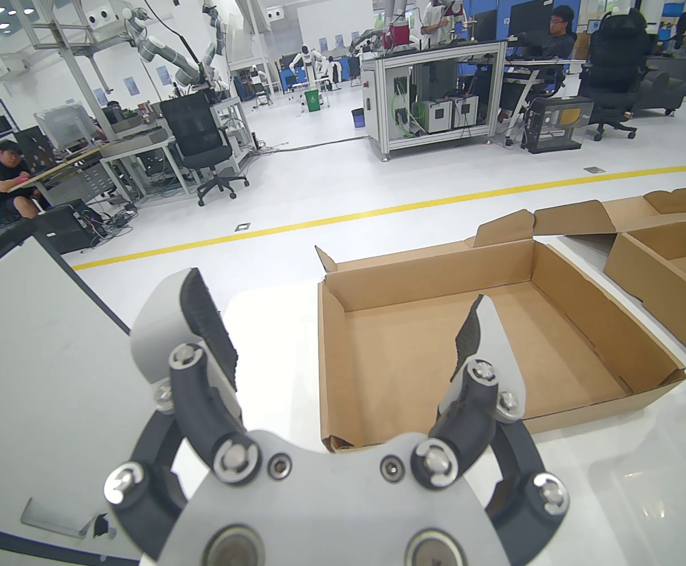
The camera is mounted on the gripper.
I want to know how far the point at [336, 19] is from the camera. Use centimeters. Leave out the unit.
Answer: 505.2
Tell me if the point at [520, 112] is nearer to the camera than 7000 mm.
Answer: yes
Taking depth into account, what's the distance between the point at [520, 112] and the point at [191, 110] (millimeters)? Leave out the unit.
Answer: 3449
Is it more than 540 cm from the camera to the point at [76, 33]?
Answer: no
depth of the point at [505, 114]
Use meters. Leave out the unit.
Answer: 2.970
